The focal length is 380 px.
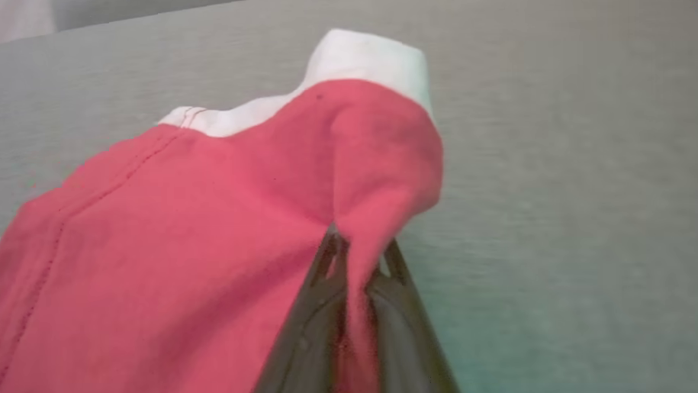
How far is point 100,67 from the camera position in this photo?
0.821 feet

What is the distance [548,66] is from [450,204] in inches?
4.65

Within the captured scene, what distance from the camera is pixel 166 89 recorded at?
0.229 metres

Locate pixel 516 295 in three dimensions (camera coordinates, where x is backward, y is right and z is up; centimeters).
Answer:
(-15.1, 6.8, -4.0)

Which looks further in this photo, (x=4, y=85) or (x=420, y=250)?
(x=4, y=85)

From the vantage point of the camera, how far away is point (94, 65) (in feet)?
0.827

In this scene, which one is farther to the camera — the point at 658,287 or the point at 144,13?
the point at 144,13

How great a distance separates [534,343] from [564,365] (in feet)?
0.041

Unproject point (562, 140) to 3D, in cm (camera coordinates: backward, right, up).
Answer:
(-19.0, 10.9, 2.9)

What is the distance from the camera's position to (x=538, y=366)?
13.8 cm

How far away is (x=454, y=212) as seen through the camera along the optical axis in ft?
0.563

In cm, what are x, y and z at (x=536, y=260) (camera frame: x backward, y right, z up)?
(-15.8, 8.0, -2.7)

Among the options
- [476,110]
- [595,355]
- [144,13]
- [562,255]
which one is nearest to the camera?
[595,355]

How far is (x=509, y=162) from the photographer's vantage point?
0.605 feet

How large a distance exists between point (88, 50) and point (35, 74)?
0.037 m

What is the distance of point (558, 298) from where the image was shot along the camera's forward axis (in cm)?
15.0

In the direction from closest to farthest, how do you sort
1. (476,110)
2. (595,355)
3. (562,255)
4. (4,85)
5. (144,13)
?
(595,355) → (562,255) → (476,110) → (4,85) → (144,13)

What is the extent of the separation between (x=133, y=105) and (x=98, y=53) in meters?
0.076

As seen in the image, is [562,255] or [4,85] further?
[4,85]

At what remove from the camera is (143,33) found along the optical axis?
272 millimetres

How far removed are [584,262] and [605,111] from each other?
0.094m

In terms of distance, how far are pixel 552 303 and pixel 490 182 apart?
0.060 m

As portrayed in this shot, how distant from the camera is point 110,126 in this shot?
0.214 metres
